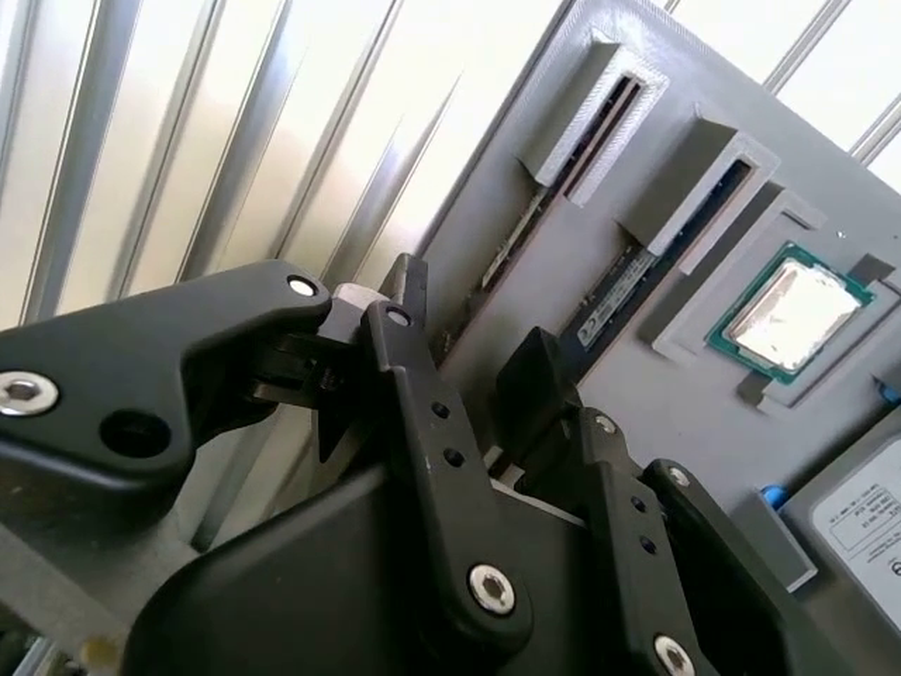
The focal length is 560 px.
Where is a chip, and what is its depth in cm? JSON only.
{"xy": [798, 302], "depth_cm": 16.6}
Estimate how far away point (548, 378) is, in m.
0.144
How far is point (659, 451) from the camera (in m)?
0.208
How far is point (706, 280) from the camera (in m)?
0.164
